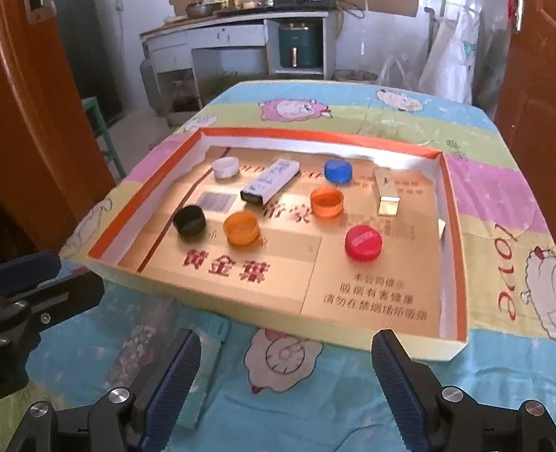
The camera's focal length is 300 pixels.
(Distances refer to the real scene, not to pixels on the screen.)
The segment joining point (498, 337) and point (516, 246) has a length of 11.3 cm.
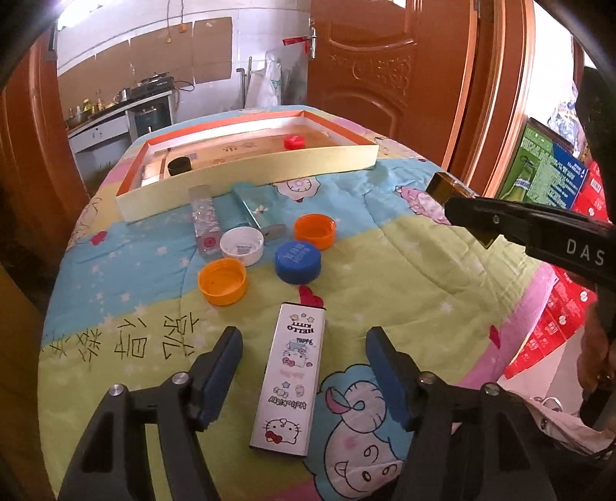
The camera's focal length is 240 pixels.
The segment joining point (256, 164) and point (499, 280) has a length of 25.1 cm.
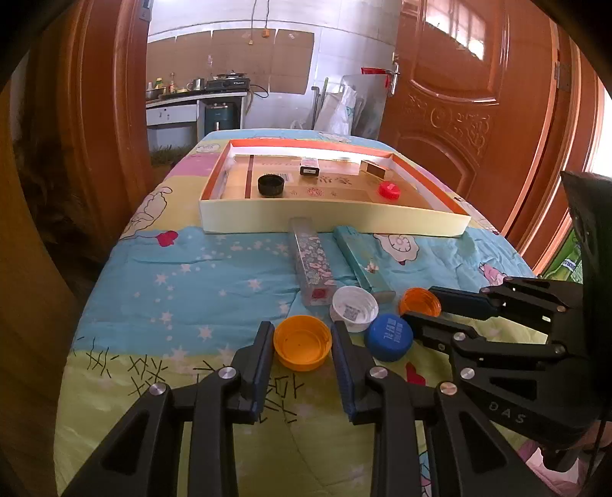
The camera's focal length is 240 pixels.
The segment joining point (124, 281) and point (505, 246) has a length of 47.1 cm.
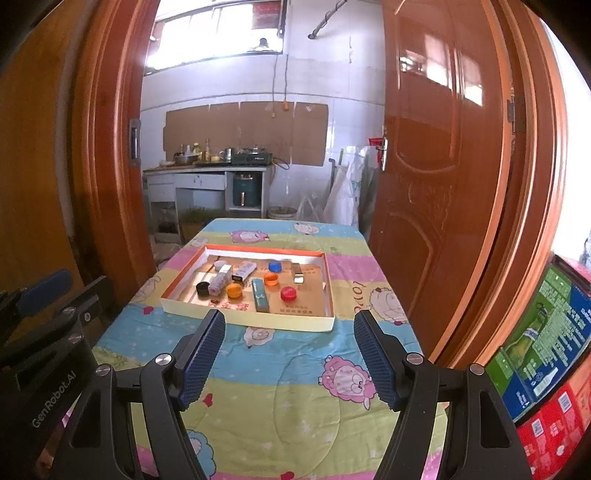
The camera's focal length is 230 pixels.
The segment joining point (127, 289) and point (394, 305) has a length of 54.1 cm.
